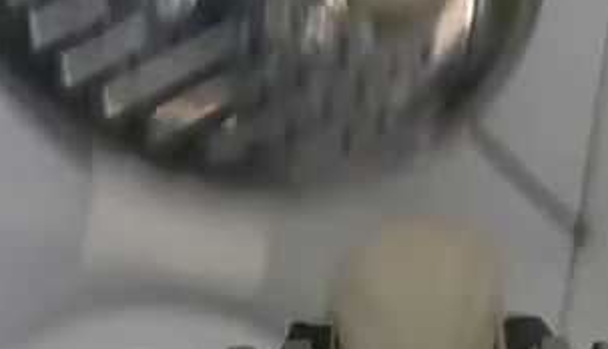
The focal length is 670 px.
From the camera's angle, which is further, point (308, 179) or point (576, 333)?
point (576, 333)

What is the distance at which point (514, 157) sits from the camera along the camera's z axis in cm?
54.0

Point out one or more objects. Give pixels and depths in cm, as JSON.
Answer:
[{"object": "baozi", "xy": [418, 299], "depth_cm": 22.6}]

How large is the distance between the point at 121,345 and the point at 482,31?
30.8 centimetres

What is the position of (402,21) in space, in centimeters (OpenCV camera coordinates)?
(5.4, -8.3, 35.7)

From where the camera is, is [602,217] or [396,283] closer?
[396,283]

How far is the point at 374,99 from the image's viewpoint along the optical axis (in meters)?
0.353

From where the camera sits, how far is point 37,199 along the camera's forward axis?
1.544 ft

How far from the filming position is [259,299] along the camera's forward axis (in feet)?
1.617

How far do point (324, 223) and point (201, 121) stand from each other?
18.2cm

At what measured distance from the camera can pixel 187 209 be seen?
487mm

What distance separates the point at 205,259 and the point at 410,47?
225mm

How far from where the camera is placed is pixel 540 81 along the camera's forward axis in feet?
1.807

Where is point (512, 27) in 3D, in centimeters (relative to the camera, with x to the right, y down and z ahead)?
(10.3, -7.2, 31.6)

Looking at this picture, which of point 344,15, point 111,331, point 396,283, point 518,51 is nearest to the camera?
point 396,283

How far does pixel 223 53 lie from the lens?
355mm

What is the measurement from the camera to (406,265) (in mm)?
230

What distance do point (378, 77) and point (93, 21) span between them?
0.477 feet
